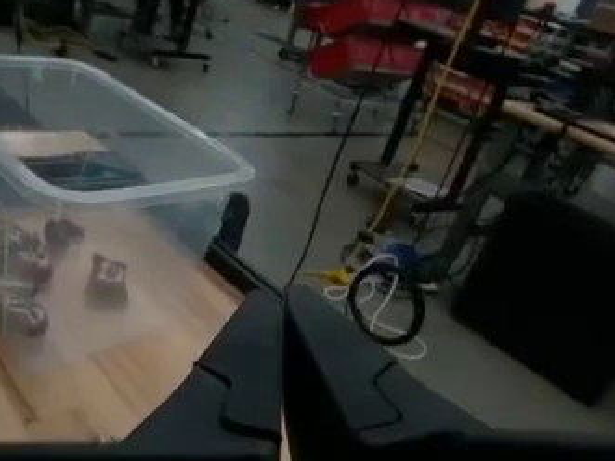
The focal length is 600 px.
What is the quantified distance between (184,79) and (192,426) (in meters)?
4.619

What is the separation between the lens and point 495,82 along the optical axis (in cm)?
307.0

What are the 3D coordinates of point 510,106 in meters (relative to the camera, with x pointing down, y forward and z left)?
(-0.513, 2.646, -0.820)

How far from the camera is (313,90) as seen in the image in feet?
16.954

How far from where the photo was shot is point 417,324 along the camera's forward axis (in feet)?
7.090

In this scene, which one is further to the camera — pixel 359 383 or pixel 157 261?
pixel 157 261

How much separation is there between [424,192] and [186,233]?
2.978 m

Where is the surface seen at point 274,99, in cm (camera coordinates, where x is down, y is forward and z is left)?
(-102.5, 473.4, 27.2)

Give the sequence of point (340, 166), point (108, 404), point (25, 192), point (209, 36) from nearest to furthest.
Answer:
1. point (25, 192)
2. point (108, 404)
3. point (340, 166)
4. point (209, 36)

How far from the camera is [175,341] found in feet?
1.568

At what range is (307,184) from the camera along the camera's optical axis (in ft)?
11.180

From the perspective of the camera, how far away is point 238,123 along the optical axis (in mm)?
3943

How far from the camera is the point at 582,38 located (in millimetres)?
5115

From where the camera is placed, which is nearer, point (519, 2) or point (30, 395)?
point (30, 395)

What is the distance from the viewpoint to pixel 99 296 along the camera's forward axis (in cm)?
39.3

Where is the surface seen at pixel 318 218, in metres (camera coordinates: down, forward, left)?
(-0.060, 3.046, -0.044)

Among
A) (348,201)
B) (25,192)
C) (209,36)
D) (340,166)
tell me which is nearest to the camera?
(25,192)

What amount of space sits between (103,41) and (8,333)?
4.579 metres

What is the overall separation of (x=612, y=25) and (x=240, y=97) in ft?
9.813

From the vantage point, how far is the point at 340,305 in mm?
2323

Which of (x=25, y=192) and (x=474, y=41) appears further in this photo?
(x=474, y=41)

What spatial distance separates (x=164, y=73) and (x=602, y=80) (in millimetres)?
2861

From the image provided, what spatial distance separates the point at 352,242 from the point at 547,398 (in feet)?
3.361
